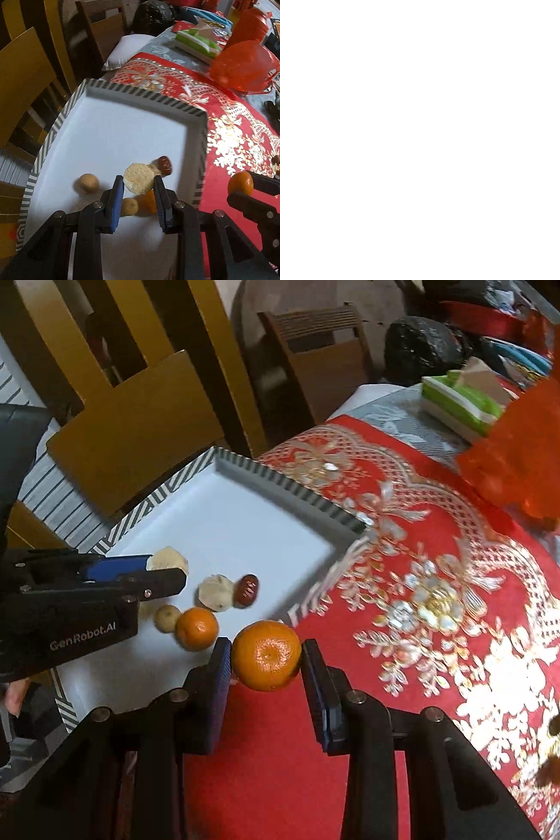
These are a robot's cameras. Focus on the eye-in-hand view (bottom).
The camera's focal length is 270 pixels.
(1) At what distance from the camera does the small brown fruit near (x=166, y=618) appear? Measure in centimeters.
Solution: Roughly 21.0 centimeters.
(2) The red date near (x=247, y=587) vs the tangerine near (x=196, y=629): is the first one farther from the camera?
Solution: Yes.
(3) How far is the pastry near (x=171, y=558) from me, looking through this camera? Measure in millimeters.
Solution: Roughly 185 millimeters.
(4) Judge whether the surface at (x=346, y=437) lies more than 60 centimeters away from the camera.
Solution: No.
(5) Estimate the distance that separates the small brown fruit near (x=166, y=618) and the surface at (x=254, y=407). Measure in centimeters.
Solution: Roughly 74.3 centimeters.
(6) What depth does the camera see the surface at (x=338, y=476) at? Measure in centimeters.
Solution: Roughly 29.3 centimeters.
